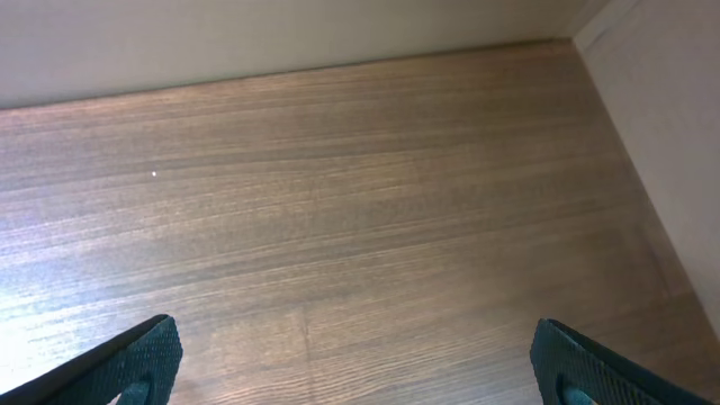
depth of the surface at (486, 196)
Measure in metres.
0.46 metres
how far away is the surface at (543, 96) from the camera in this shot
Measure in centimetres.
52 centimetres
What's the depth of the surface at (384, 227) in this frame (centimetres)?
43 centimetres
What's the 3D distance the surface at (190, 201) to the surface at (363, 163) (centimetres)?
20 centimetres
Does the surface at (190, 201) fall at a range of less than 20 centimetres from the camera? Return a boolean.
false
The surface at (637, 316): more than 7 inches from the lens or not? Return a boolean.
true
